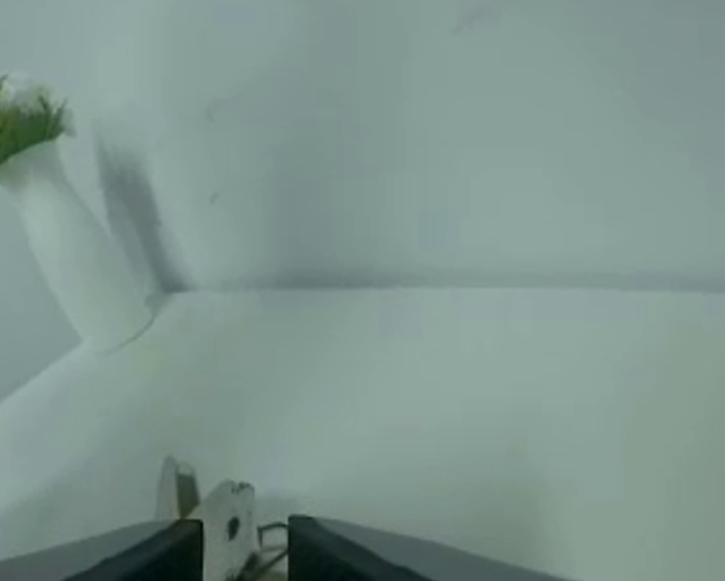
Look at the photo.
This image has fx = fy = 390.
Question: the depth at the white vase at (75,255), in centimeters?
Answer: It's about 32.8 cm away.

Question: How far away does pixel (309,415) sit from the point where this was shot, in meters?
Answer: I'd say 0.231 m.

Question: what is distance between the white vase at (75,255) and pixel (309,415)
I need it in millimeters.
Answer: Around 300 mm, point to point.

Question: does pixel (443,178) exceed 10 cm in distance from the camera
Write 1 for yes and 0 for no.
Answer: 1

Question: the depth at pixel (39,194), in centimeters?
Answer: Depth: 29.5 cm.

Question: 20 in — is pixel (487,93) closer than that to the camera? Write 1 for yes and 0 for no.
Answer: 1

